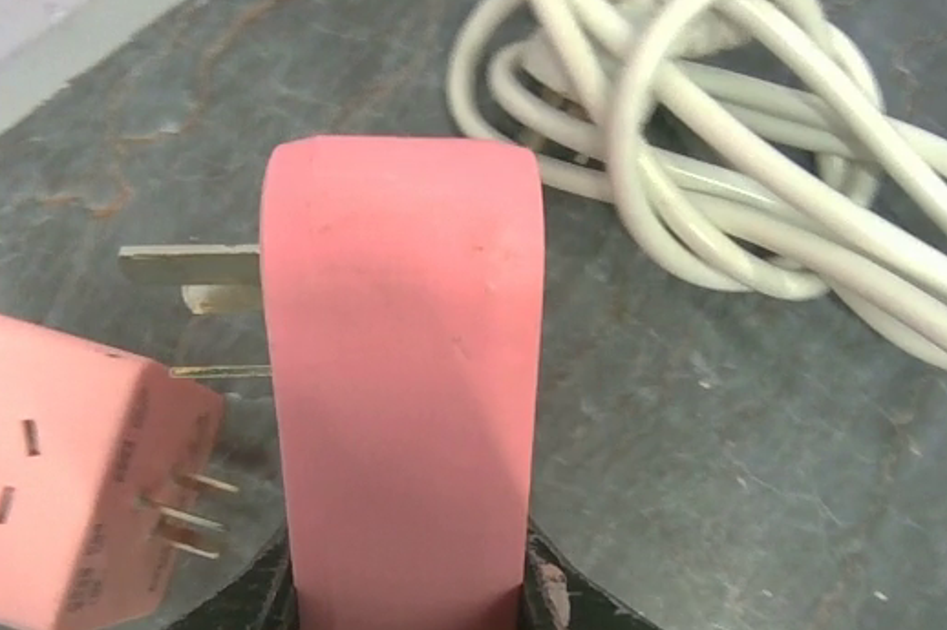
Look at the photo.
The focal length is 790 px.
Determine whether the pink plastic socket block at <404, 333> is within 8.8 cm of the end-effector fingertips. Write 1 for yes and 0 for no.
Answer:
1
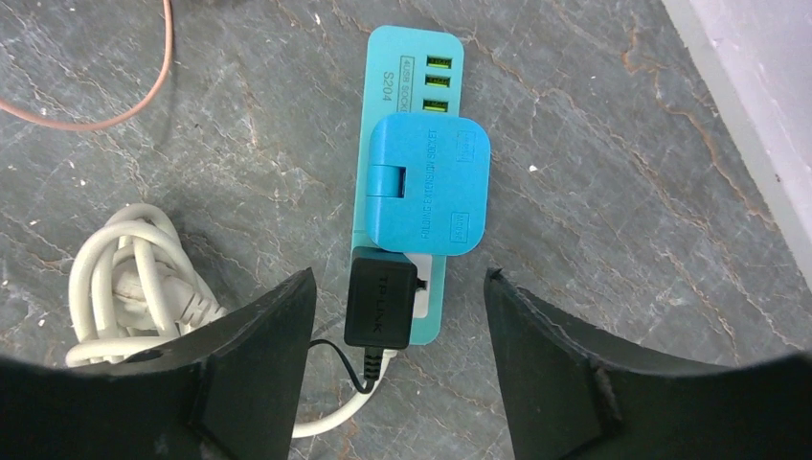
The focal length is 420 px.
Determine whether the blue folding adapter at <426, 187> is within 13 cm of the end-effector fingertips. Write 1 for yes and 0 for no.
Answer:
1
